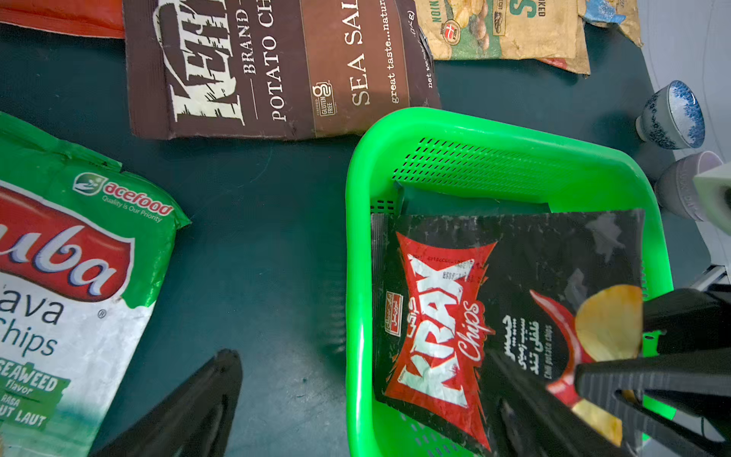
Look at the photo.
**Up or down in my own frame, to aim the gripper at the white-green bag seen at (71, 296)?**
In the gripper's own frame, pointing straight at the white-green bag seen at (71, 296) requires the gripper to move down.

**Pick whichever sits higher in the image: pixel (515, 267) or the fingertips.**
In the image, pixel (515, 267) appears higher than the fingertips.

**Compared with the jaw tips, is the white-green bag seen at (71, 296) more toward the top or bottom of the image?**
The white-green bag seen at (71, 296) is closer to the top edge than the jaw tips.

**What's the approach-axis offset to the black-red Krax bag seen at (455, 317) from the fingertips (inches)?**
Looks like 3.2 inches.

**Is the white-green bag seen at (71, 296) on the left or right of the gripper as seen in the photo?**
Left, as far as I can tell.

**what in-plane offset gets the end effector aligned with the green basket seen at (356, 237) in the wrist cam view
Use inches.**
It needs 0.1 inches to the left and 0.2 inches up.

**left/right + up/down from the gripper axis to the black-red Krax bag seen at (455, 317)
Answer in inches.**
To line the gripper up with the black-red Krax bag seen at (455, 317) in its own frame, it should move 2.8 inches to the right and 2.4 inches down.

